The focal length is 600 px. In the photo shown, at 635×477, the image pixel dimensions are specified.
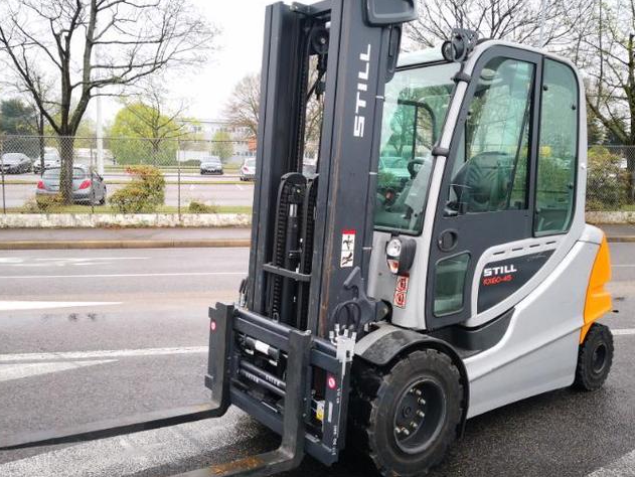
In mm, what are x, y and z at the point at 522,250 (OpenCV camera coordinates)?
(1462, 83, 4334)

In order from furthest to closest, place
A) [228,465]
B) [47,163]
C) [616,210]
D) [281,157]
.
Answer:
[616,210]
[47,163]
[281,157]
[228,465]

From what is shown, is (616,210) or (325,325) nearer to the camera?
(325,325)

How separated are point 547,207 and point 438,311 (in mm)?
1305

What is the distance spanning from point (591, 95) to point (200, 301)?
66.4 feet

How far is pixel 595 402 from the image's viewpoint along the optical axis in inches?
196

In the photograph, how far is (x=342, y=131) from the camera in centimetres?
331

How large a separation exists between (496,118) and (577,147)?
1.08 metres

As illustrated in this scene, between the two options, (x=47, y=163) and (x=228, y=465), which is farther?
(x=47, y=163)

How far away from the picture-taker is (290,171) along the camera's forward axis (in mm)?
3902

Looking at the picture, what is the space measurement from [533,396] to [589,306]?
2.88 ft

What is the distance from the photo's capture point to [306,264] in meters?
3.60

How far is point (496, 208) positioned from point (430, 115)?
789mm

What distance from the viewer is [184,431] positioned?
13.7 feet

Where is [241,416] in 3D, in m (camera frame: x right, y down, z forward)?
(-0.56, 1.31, 4.42)

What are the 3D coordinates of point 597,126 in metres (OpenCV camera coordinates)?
(13.22, -5.30, 28.92)

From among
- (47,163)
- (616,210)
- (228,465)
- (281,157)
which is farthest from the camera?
(616,210)

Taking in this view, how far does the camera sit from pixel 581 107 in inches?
183

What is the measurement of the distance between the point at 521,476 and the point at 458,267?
4.40 feet

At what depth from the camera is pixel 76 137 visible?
1671 cm

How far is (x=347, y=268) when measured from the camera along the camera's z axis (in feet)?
11.4

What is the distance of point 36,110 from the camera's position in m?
34.7

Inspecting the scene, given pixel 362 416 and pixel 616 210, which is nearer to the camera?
pixel 362 416
